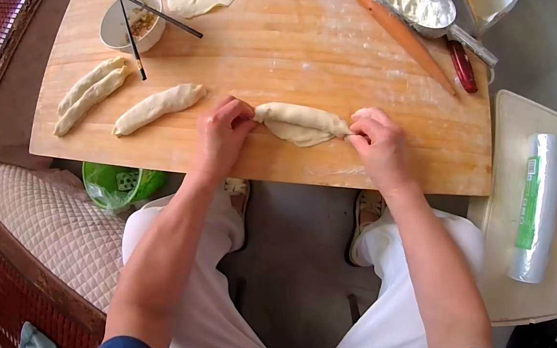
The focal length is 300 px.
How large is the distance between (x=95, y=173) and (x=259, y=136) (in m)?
0.567

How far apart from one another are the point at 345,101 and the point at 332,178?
127 millimetres

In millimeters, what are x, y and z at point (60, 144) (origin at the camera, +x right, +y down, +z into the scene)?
(-448, -55, 492)

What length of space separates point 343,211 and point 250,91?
1.829 feet

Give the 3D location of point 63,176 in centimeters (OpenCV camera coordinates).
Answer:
(-72.9, 1.9, 82.8)

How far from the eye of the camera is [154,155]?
0.484 meters

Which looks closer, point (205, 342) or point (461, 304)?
point (461, 304)

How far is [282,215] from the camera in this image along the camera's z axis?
37.33 inches

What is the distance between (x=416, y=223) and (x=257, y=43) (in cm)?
38.2

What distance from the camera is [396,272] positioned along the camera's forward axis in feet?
1.614

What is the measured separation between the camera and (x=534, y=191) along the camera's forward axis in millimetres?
426

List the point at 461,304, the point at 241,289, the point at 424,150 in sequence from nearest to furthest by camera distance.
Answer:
the point at 461,304, the point at 424,150, the point at 241,289

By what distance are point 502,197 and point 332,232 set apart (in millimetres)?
531

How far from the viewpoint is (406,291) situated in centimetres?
41.3

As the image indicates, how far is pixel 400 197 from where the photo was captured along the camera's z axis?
0.377 meters

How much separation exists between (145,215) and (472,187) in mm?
550

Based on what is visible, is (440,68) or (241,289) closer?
(440,68)

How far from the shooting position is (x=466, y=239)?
365mm

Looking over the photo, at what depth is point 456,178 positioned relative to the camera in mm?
452

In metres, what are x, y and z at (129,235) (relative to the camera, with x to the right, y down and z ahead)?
(-0.229, 0.097, 0.414)

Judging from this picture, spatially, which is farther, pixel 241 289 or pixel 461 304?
pixel 241 289

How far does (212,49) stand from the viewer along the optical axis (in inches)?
19.07

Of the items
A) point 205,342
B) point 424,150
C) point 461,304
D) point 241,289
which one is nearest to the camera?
point 461,304
